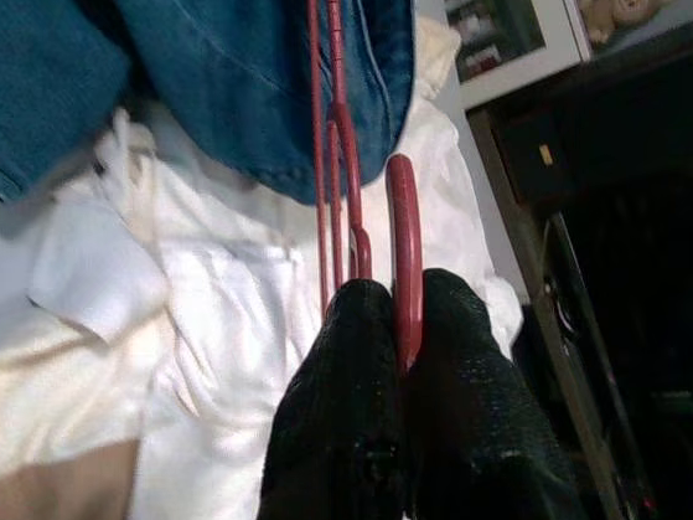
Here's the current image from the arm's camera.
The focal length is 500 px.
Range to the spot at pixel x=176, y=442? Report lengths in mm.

246

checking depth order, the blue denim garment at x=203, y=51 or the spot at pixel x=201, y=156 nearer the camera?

blue denim garment at x=203, y=51

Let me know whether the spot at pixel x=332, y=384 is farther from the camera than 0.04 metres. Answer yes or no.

yes

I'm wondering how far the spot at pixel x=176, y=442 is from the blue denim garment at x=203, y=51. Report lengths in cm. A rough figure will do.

19

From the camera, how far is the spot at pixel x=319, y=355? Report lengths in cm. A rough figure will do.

7

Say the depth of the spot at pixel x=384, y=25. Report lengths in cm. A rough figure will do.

26

